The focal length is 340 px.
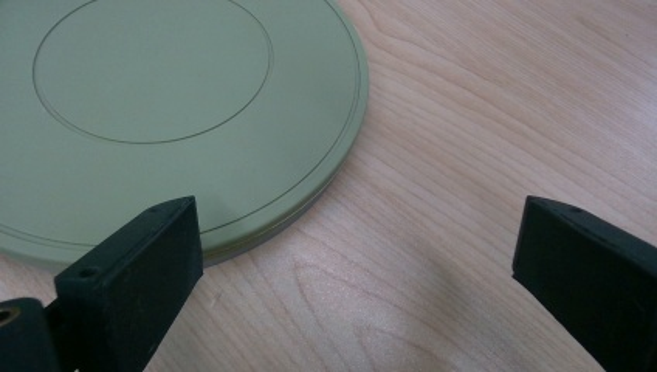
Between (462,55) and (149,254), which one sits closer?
(149,254)

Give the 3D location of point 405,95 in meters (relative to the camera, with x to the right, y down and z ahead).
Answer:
(0.036, -0.042, 0.155)

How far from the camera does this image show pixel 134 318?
6.3cm

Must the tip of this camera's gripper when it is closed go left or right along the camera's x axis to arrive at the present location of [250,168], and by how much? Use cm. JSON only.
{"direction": "left", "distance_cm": 3.5}

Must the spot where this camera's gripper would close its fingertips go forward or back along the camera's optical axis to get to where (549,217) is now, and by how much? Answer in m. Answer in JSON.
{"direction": "back", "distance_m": 0.036}

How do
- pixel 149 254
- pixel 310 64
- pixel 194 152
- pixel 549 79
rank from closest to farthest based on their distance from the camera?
pixel 149 254 → pixel 194 152 → pixel 310 64 → pixel 549 79

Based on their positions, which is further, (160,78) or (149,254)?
(160,78)

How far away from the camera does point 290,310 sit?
10.7 cm

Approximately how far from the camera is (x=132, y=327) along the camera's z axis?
0.206ft

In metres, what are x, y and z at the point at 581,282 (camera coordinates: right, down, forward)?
(0.053, 0.020, 0.070)

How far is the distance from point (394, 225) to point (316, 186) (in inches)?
1.30

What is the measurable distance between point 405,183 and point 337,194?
2.8cm

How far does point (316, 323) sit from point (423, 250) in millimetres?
46

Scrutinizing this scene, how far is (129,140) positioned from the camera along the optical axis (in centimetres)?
9.9

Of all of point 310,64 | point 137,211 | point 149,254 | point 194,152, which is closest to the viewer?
point 149,254

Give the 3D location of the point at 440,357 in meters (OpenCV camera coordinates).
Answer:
(0.036, 0.054, 0.106)

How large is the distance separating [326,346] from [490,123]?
0.120 m

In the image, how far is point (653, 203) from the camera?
5.68 inches

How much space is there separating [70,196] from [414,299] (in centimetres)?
10.8

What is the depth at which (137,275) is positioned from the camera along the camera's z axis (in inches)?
2.51

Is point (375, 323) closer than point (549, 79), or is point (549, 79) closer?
point (375, 323)

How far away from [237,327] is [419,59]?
14.4cm

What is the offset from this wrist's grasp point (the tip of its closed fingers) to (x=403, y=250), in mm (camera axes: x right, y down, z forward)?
(18, 15, 8)

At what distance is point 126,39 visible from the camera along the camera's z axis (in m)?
0.121

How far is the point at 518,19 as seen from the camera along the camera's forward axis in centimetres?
19.3

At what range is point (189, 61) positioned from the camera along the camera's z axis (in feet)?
0.394

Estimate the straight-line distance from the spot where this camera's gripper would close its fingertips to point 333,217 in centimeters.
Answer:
1.3
